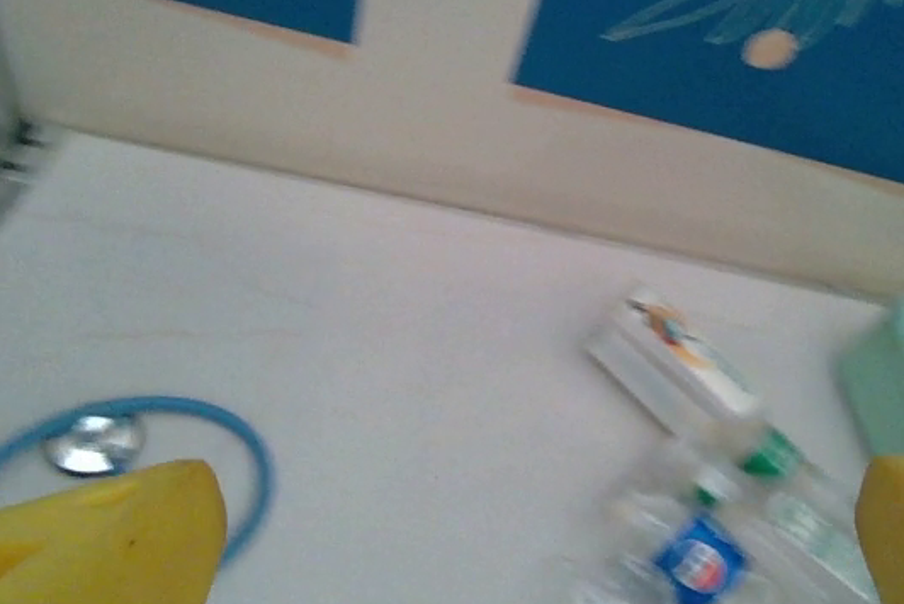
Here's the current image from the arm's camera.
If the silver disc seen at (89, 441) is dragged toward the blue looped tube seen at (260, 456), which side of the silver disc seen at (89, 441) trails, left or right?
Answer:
Left.
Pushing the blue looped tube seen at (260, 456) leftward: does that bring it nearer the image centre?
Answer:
No.
